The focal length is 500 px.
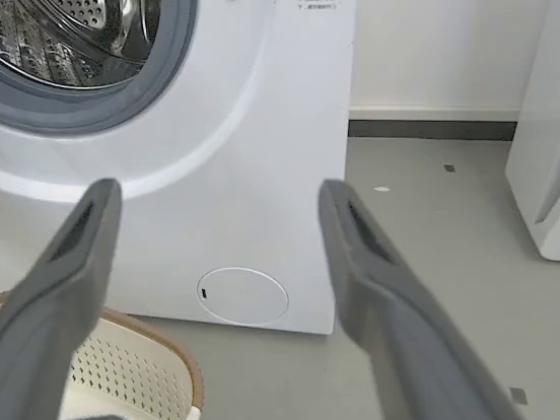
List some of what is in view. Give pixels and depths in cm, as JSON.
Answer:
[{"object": "machine", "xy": [264, 111], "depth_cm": 45.0}]

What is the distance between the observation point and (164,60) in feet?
1.44

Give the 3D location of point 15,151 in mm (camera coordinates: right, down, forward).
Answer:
(-299, -65, 529)

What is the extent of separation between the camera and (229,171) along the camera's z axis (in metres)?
0.50

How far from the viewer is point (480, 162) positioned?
98.2 centimetres

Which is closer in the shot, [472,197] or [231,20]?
[231,20]

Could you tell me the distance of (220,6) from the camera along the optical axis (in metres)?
0.41

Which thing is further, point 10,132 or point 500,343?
point 500,343

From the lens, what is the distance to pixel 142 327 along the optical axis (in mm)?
520

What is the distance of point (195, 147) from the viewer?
500 mm

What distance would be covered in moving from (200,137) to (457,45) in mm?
608

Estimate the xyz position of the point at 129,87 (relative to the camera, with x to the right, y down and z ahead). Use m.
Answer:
(-0.145, -0.118, 0.461)

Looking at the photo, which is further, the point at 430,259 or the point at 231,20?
the point at 430,259

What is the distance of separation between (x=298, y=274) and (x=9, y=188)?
35.1cm

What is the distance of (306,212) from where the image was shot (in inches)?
20.74

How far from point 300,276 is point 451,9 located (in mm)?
565

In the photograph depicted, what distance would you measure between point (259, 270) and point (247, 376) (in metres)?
0.15

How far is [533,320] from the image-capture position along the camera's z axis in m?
0.71
